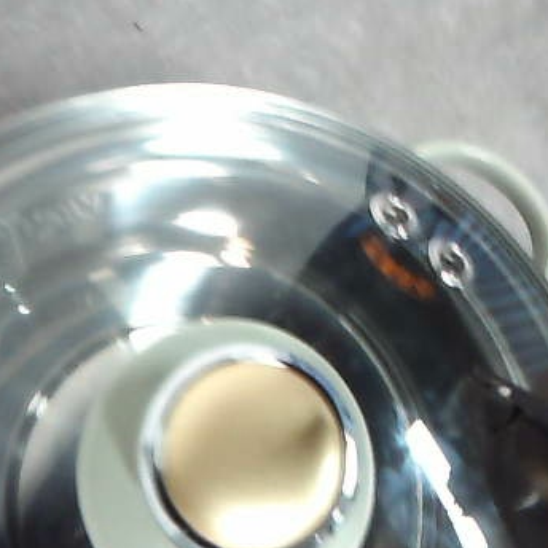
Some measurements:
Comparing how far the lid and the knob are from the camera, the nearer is the knob.
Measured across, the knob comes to 3.9 centimeters.
